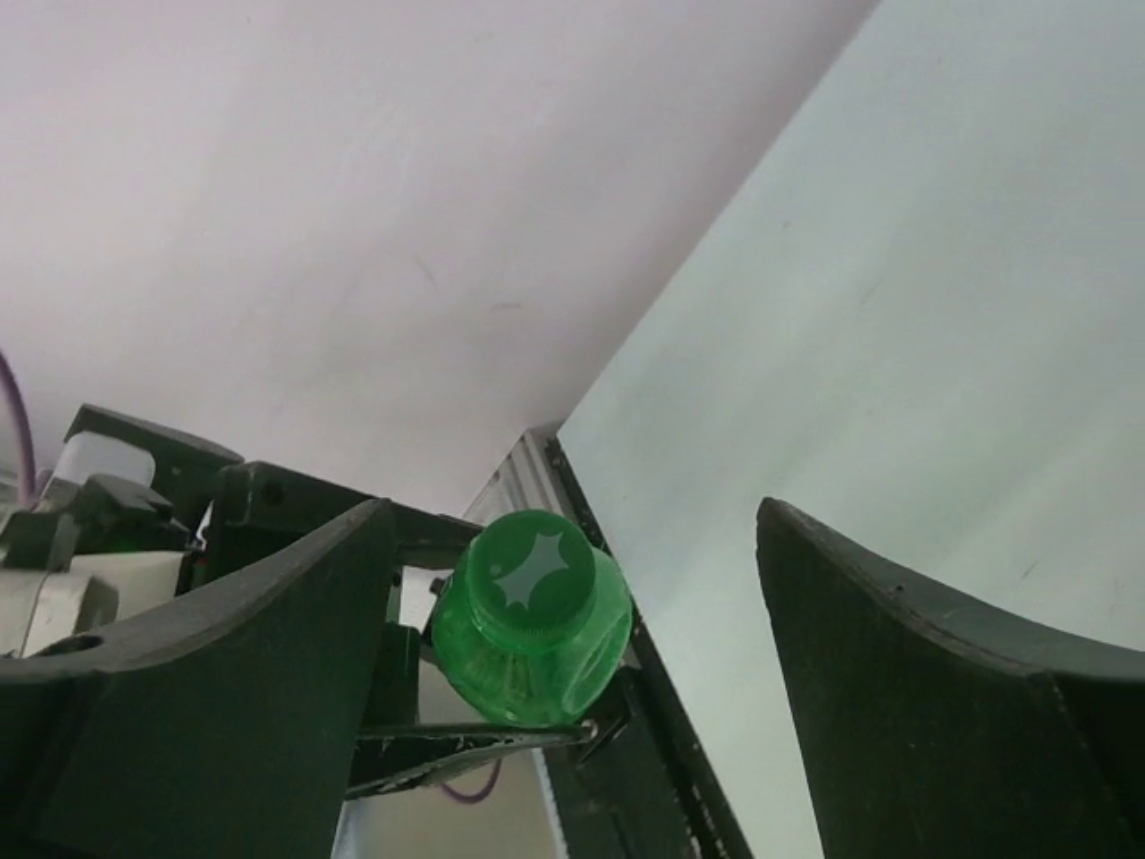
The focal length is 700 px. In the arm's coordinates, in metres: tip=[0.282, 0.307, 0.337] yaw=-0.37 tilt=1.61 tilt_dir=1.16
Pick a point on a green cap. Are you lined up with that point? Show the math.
Green cap: at (530, 571)
Where the gripper would land if lowered vertically: (1124, 792)
Error right in the image: about -0.020 m
Error up in the image: about -0.004 m
Image right, in the arm's axes = (cos(yaw), sin(yaw)) = (cos(-0.37), sin(-0.37)) = (0.932, -0.362)
Image up, in the arm's axes = (-sin(yaw), cos(yaw)) = (0.362, 0.932)
Move = error right * image right + error up * image up = -0.020 * (0.932, -0.362) + (-0.004) * (0.362, 0.932) = (-0.020, 0.004) m
Target = tip + move = (0.282, 0.307) + (-0.020, 0.004) = (0.262, 0.311) m
Length of the move = sqrt((-0.020)^2 + 0.004^2) = 0.02040 m
Lined up (within 0.02 m)? 0.02040 >= 0.02, so no
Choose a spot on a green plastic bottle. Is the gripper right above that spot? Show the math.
Green plastic bottle: at (534, 607)
Where the gripper would land if lowered vertically: (1124, 792)
Error right in the image: about -0.023 m
Error up in the image: about -0.010 m, after correcting for the viewing angle (in raw pixels, the point is above the landing spot)
Image right, in the arm's axes = (cos(yaw), sin(yaw)) = (cos(-0.37), sin(-0.37)) = (0.932, -0.362)
Image up, in the arm's axes = (-sin(yaw), cos(yaw)) = (0.362, 0.932)
Move = error right * image right + error up * image up = -0.023 * (0.932, -0.362) + (-0.010) * (0.362, 0.932) = (-0.025, -0.001) m
Target = tip + move = (0.282, 0.307) + (-0.025, -0.001) = (0.257, 0.306) m
Length of the move = sqrt((-0.025)^2 + (-0.001)^2) = 0.025 m
Lined up (within 0.02 m)? 0.025 >= 0.02, so no
